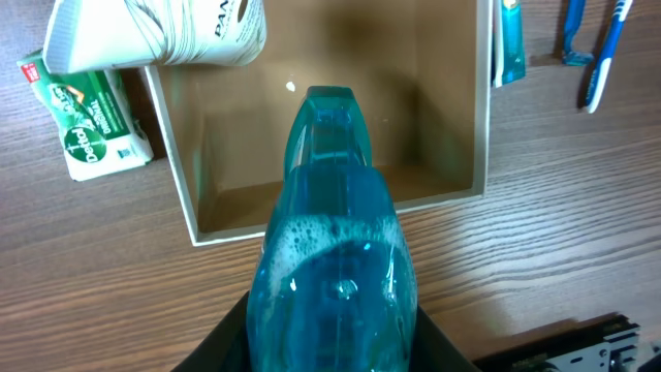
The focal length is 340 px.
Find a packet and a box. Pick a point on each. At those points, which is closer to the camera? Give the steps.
Packet: at (106, 148), depth ≈ 24.0 cm
Box: at (398, 50), depth ≈ 28.0 cm
Compare the depths: 24.0 < 28.0
Closer: packet
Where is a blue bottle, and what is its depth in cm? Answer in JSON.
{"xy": [334, 299], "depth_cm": 6.1}
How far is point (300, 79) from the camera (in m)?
0.275
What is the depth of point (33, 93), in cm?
24.9
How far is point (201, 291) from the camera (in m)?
0.318
